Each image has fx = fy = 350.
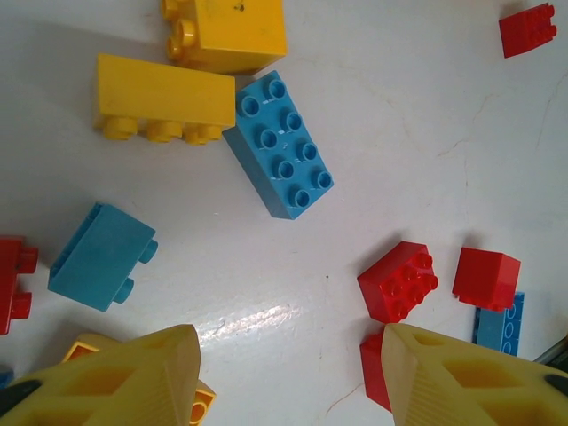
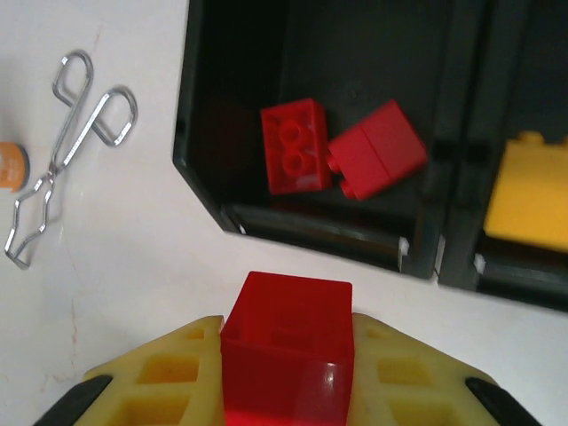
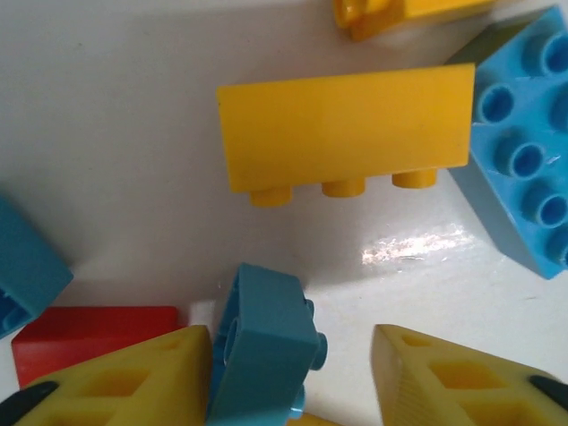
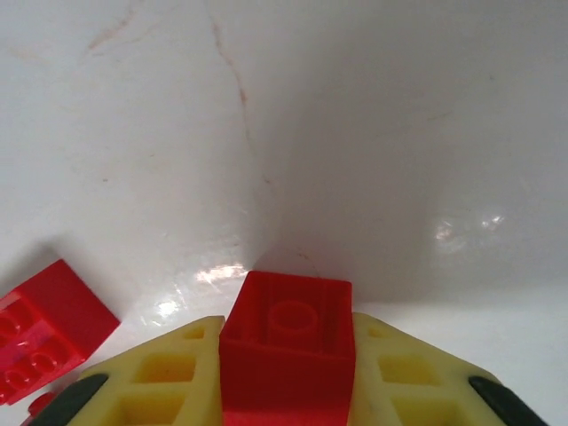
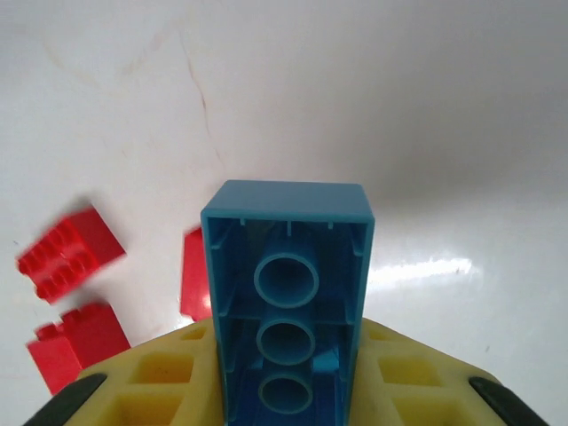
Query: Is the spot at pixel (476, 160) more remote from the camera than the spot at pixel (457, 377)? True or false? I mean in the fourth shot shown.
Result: true
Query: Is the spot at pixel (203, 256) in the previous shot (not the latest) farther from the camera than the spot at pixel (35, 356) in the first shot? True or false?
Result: false
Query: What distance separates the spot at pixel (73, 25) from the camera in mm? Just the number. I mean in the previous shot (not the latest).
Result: 92
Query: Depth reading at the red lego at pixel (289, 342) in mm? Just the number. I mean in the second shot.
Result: 72
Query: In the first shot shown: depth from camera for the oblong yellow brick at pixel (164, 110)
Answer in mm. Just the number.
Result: 122
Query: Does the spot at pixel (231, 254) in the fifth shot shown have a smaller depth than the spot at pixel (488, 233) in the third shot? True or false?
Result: true
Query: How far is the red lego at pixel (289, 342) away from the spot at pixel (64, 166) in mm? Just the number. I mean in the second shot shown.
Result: 334
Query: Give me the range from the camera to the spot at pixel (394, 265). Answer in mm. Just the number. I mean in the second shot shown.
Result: 165
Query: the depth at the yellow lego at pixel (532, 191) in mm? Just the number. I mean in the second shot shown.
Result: 136
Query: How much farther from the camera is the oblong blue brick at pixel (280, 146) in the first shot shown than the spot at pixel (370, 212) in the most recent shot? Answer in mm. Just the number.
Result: 94
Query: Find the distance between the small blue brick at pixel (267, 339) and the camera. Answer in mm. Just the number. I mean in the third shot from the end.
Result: 76
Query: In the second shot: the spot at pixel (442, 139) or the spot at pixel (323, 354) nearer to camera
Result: spot at pixel (323, 354)
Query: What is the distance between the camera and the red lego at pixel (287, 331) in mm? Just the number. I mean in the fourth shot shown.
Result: 81
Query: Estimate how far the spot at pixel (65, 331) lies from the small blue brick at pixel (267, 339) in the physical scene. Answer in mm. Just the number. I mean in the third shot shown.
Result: 57
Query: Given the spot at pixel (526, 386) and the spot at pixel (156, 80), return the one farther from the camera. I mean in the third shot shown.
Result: spot at pixel (156, 80)
